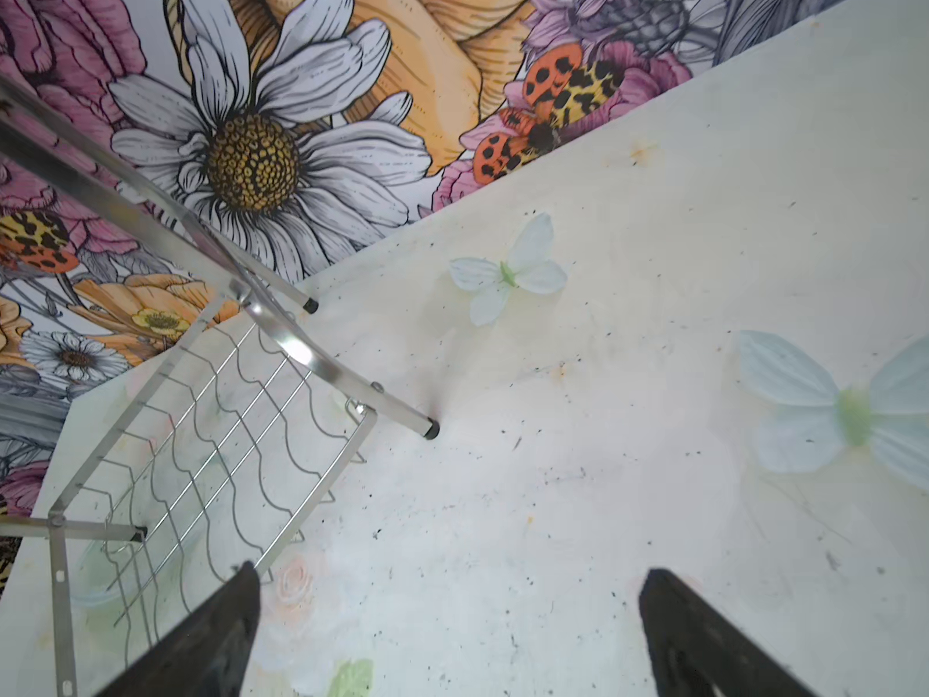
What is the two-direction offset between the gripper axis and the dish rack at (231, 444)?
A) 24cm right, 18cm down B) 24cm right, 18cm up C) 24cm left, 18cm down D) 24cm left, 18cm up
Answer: C) 24cm left, 18cm down
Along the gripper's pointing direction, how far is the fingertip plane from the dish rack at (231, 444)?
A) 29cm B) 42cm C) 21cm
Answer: A) 29cm
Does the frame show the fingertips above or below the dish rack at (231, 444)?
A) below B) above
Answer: A) below
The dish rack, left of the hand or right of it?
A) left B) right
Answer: A) left
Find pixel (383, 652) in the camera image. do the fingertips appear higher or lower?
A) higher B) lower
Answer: A) higher
